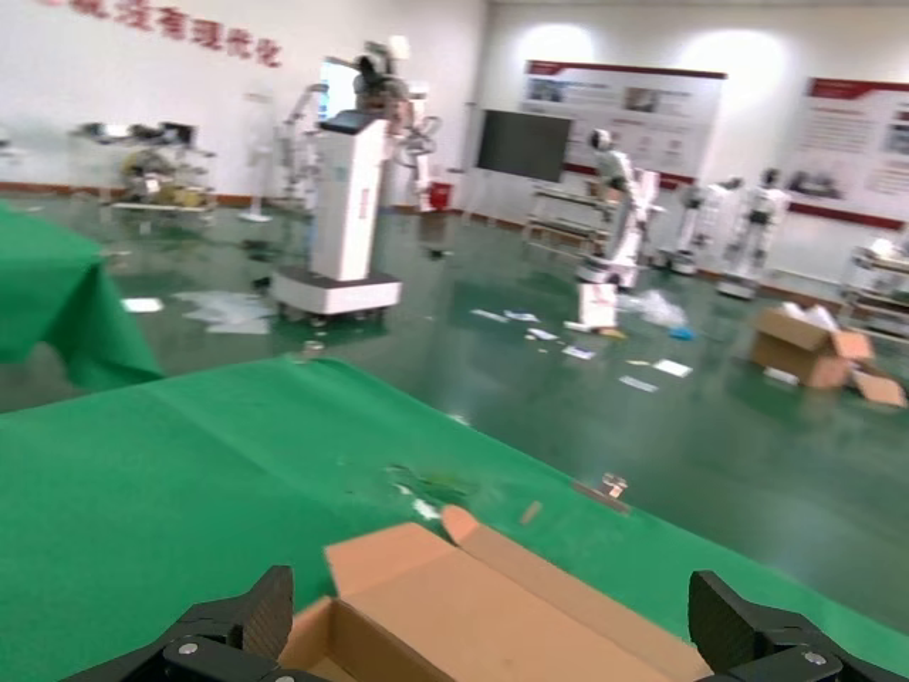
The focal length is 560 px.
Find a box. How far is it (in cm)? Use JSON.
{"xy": [793, 347], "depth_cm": 351.0}
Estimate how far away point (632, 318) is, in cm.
435.6
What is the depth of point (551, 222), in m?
6.197
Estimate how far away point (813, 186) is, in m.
5.310
